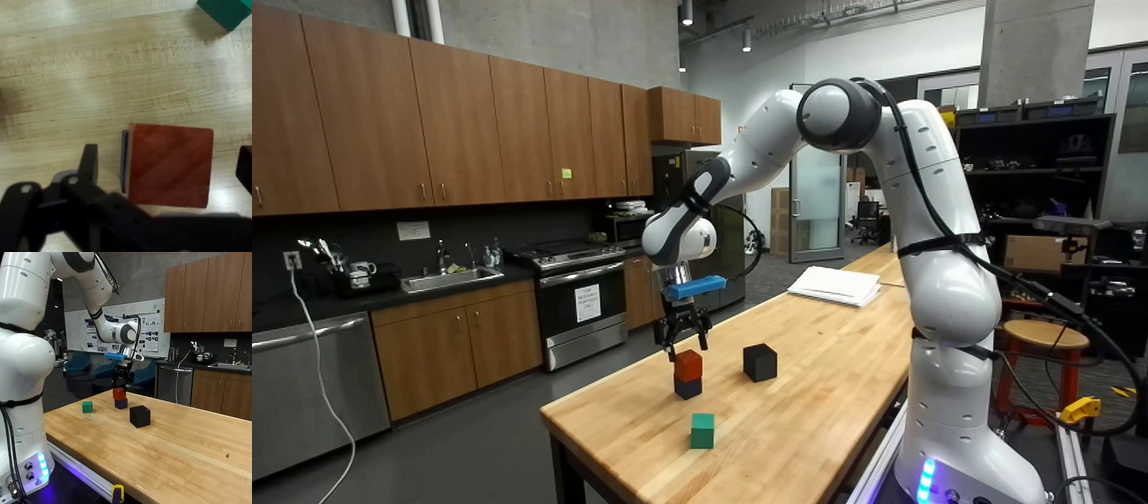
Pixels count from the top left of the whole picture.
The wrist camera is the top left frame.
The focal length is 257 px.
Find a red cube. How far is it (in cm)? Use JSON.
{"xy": [172, 166], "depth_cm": 16.0}
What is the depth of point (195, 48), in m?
0.26
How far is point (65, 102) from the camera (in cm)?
25.6
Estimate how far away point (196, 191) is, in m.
0.16
